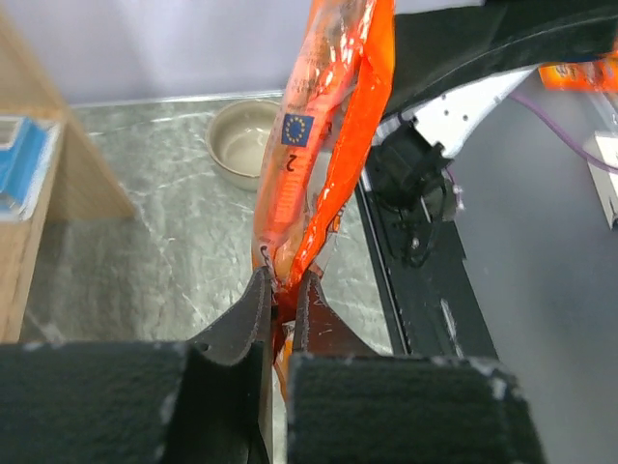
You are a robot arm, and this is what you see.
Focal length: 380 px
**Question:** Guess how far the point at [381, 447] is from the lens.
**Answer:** 2.9 centimetres.

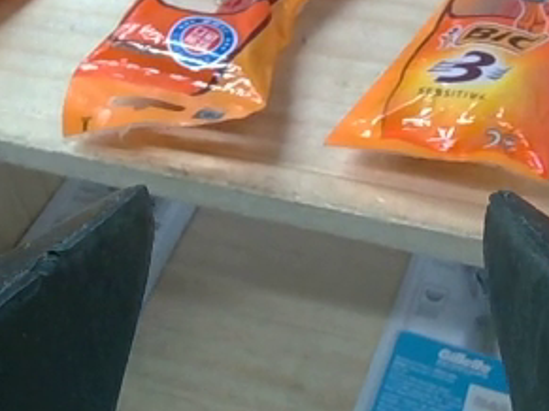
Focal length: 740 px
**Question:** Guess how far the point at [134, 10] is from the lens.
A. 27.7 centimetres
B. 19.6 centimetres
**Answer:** A

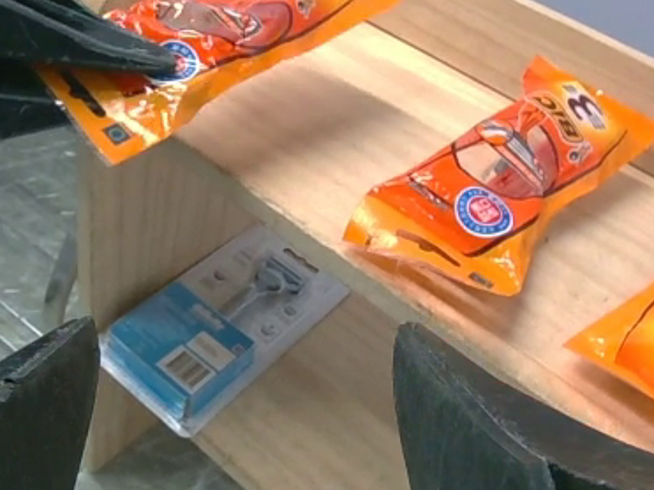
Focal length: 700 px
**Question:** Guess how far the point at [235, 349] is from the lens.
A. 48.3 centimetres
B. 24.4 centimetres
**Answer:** A

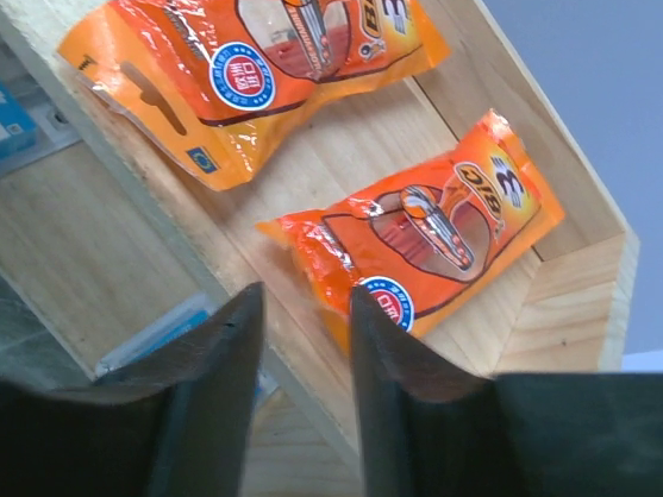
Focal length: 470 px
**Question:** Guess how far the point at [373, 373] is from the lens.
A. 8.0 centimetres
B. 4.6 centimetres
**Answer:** A

